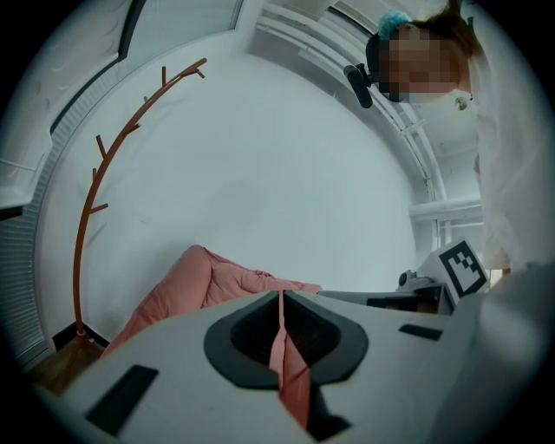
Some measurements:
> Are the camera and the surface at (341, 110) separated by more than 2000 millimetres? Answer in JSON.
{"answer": false}
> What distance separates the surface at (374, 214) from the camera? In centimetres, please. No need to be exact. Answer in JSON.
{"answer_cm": 95}
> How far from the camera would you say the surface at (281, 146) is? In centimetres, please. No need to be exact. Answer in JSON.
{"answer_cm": 71}
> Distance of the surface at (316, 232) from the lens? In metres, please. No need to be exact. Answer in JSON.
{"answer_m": 0.71}
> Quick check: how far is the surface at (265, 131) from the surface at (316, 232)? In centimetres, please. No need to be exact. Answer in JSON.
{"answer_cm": 67}
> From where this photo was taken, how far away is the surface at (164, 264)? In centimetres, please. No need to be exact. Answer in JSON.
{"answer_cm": 44}
